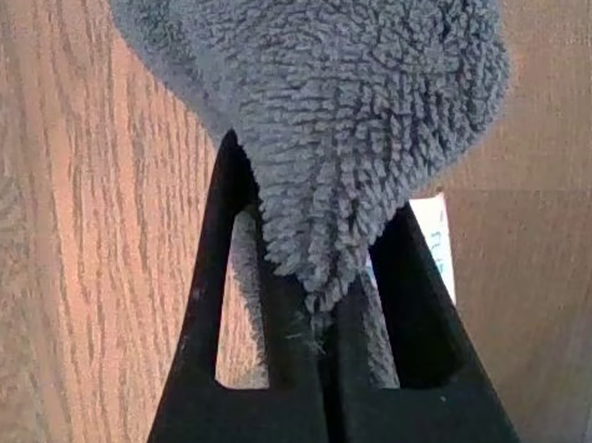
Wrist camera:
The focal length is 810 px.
What is the depth value of the point at x=49, y=37 in centimeters? Answer in JSON. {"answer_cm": 44.1}
Judge whether the point at x=173, y=247 lies more than 90 centimetres away from the camera. Answer in JSON. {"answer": false}
The point at x=560, y=105 is less than 20 centimetres from camera, true? Answer in JSON. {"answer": false}
the point at x=23, y=354 further than 30 centimetres from cam
Answer in JSON. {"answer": true}
How much distance separates the camera from the point at x=562, y=169 in centimeters? Answer in JSON. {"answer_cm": 50.1}
Taking depth into account, what's the distance between the point at x=137, y=148 and the point at x=23, y=354 in centimeters? Answer in JSON. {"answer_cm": 16.9}
depth of the point at x=137, y=148
Use centimeters. Answer in JSON. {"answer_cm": 47.5}
